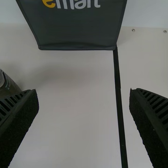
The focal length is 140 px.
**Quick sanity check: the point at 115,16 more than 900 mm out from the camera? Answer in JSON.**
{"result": false}

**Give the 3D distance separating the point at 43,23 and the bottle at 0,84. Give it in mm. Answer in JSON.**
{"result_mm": 215}

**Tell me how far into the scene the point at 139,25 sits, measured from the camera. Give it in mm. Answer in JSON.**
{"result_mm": 574}

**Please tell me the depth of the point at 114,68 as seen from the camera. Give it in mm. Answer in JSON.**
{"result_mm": 495}

